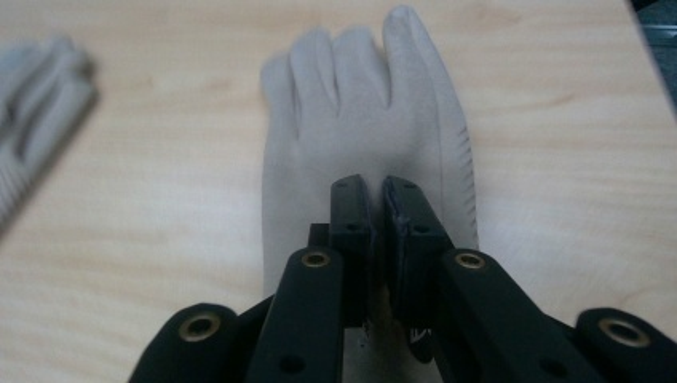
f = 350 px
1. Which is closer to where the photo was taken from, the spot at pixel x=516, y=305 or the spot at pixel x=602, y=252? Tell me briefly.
The spot at pixel x=516, y=305.
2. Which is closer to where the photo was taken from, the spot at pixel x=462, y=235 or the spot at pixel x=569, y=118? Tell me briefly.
The spot at pixel x=462, y=235.
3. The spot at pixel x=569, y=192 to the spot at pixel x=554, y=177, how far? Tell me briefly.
About 0.8 cm.
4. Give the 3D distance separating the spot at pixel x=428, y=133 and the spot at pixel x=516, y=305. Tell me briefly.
Just about 10.3 cm.
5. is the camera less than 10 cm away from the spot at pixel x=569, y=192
No.
